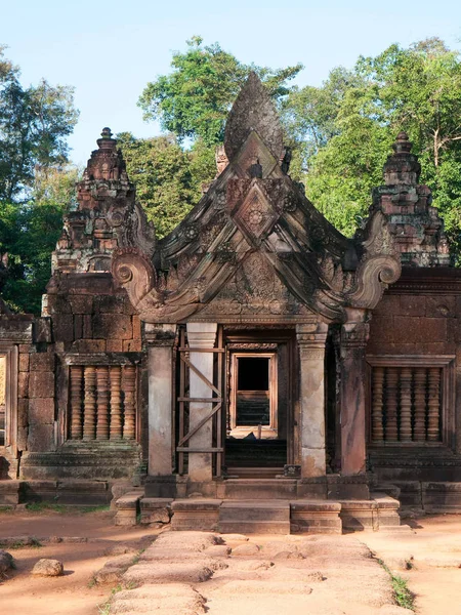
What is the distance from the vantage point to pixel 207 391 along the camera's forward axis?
464 inches

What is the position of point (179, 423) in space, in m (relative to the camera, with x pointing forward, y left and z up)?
(11.98, 0.55, -1.26)

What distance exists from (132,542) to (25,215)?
29.9 m

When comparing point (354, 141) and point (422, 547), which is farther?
point (354, 141)

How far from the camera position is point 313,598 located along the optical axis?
24.3 ft

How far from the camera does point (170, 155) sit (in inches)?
1758

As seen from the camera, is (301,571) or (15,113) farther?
(15,113)

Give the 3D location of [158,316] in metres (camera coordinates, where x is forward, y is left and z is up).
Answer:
(11.73, 0.77, -0.09)

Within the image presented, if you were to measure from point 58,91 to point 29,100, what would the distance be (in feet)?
6.28

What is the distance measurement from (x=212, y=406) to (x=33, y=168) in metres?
40.2

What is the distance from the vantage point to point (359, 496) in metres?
11.6

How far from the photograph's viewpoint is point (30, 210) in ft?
132

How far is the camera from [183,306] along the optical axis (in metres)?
11.7

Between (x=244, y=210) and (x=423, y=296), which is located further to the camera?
(x=423, y=296)

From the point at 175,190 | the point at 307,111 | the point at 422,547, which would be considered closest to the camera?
the point at 422,547

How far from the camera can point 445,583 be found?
876 centimetres

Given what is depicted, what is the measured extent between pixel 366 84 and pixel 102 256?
64.7 feet

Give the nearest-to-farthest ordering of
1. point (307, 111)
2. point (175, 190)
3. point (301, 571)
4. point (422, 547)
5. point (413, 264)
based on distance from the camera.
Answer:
1. point (301, 571)
2. point (422, 547)
3. point (413, 264)
4. point (175, 190)
5. point (307, 111)

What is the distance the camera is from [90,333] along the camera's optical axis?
14.0m

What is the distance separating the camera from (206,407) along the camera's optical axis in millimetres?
11797

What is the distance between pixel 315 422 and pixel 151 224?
2.78 metres

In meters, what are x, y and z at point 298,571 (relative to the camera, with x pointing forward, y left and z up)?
(8.20, -0.51, -1.96)

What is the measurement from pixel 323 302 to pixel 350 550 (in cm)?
312
